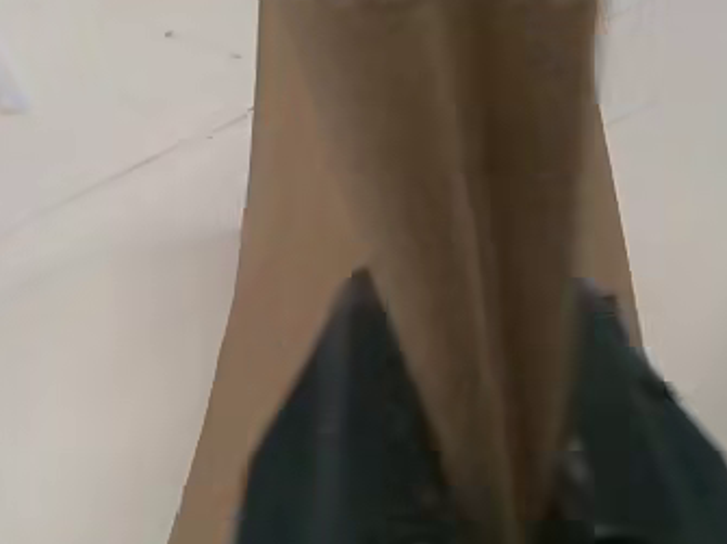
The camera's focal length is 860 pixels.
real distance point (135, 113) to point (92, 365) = 15 centimetres
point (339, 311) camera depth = 8 centimetres
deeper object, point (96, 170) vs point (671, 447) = point (96, 170)
